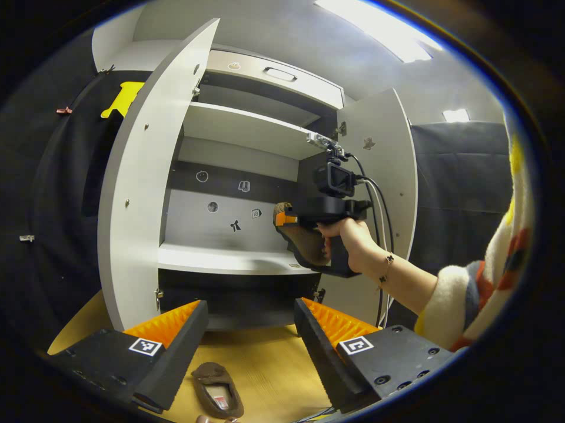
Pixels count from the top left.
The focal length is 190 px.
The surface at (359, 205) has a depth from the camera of 29 centimeters.
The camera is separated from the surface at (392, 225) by 37 centimeters.
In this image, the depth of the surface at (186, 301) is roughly 48 centimeters.
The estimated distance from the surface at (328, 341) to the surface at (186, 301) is 58 centimeters.
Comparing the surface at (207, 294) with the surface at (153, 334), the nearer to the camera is the surface at (153, 334).
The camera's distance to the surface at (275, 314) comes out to 53 centimeters.
